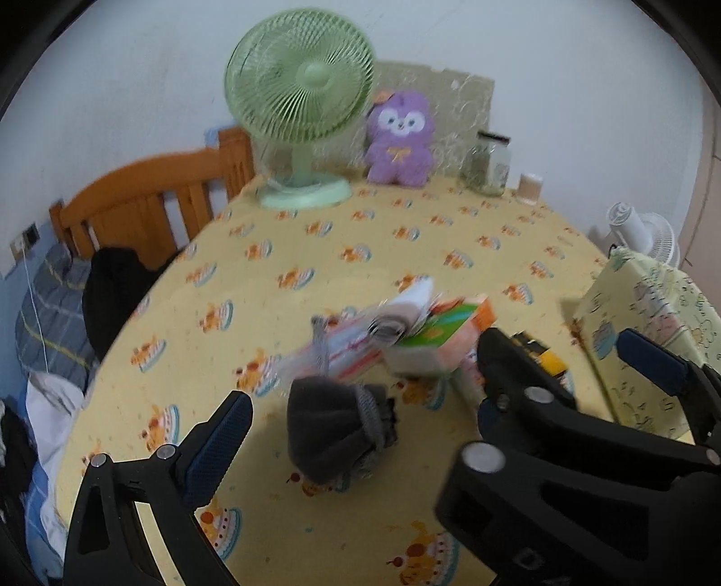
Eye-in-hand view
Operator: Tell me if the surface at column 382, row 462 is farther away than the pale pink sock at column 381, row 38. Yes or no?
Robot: The camera can't see the pale pink sock from here.
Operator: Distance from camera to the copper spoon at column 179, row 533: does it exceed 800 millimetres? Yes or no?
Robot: There isn't a copper spoon in this view.
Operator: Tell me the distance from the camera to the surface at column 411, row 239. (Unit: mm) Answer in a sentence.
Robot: That's 339 millimetres.
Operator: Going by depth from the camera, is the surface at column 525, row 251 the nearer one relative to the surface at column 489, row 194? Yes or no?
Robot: yes
